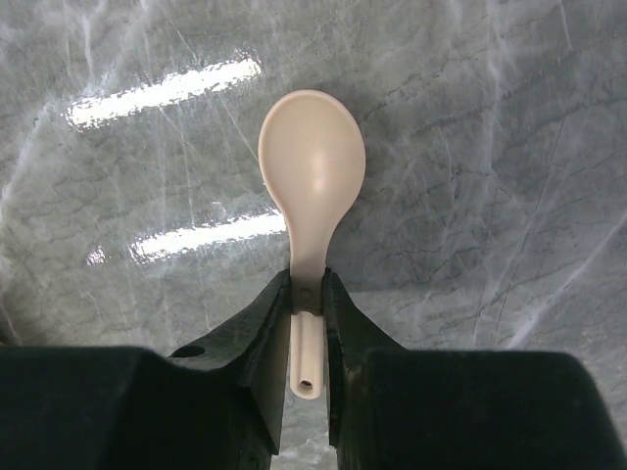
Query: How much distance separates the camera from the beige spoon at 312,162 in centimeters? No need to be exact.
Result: 12
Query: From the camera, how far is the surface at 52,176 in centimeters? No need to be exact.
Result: 14
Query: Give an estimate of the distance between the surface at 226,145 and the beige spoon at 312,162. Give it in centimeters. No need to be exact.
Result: 3
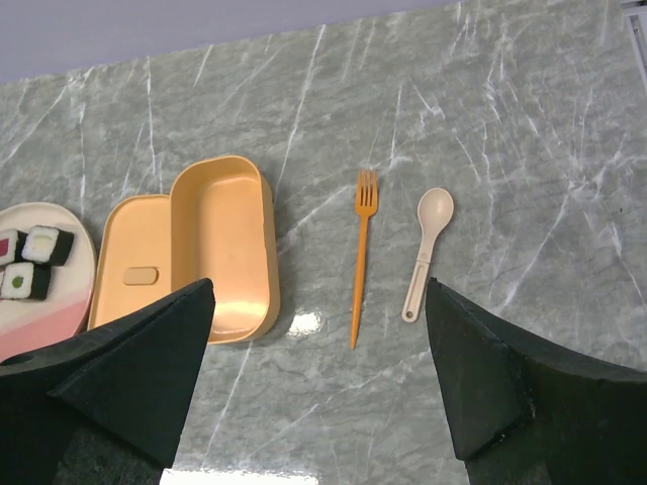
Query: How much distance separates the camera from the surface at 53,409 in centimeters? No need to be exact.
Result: 6
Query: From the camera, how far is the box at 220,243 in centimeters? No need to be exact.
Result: 43
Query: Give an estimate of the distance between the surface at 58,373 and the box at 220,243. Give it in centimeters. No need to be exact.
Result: 37
